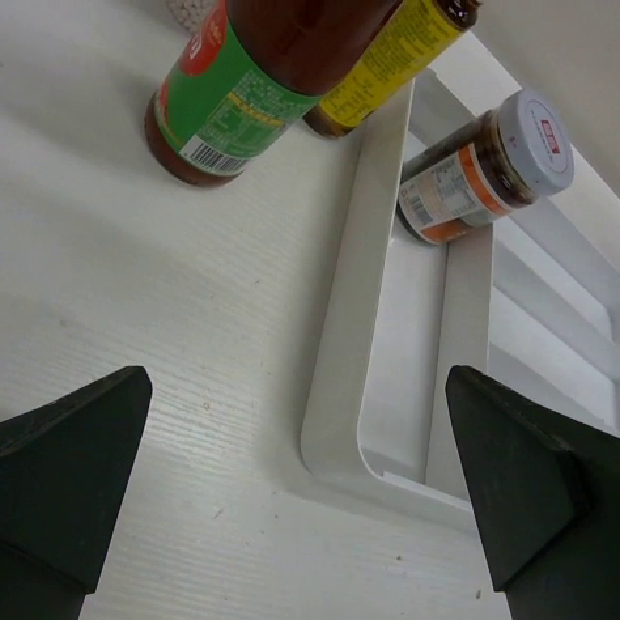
| width across the jar @ (x=506, y=160) | 5.7 cm |
| the sauce bottle @ (x=262, y=59) camera depth | 17.9 cm |
| camera-to-jar @ (x=506, y=160) distance | 27.8 cm |
| point-to-point distance the jar @ (x=506, y=160)–the sauce bottle @ (x=262, y=59) | 15.9 cm |
